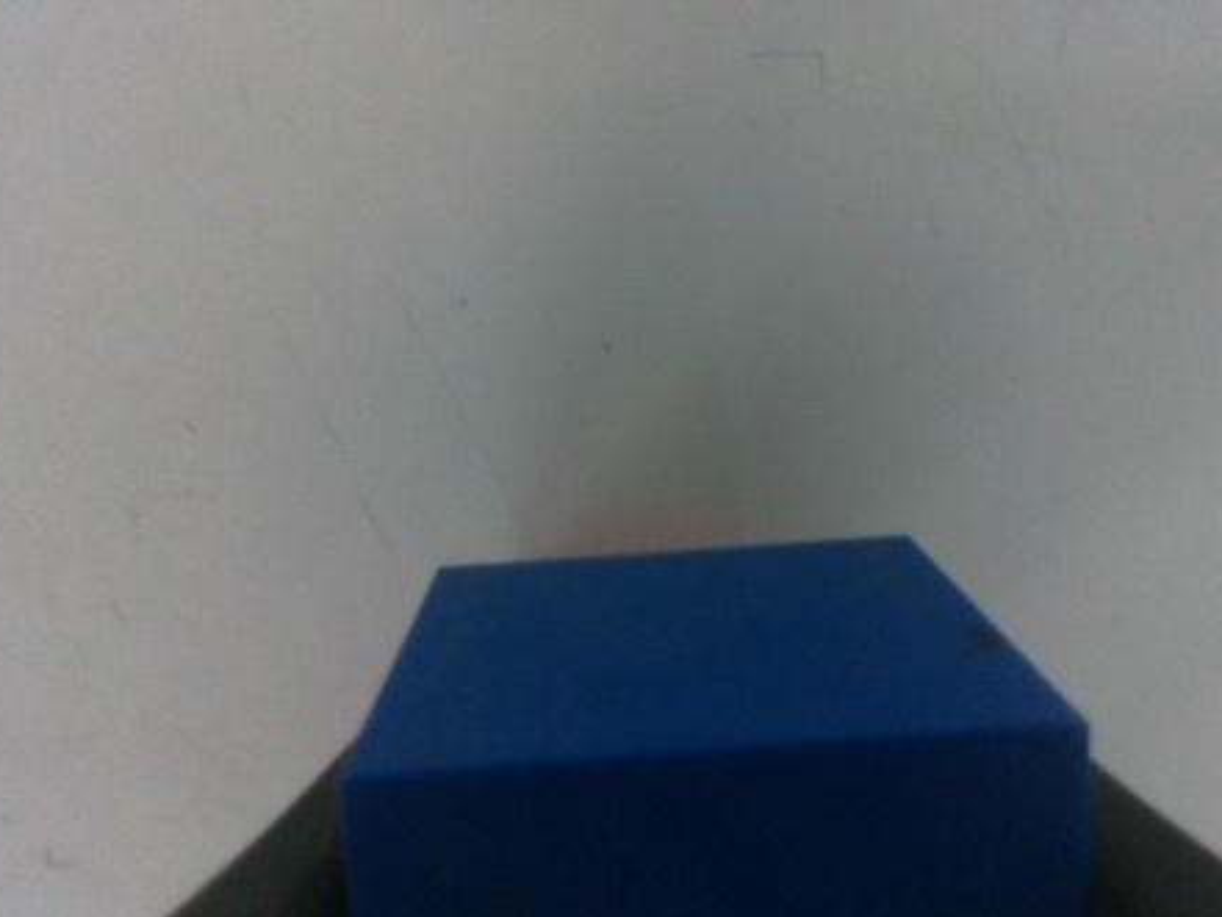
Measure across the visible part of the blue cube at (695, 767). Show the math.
Physical size ~ 6.2 cm
Edge pixels: (347, 767), (1090, 767)
Apparent size = 1090 - 347 = 743 px
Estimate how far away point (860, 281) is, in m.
0.254
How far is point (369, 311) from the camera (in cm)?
24.8
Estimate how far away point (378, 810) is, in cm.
10.5
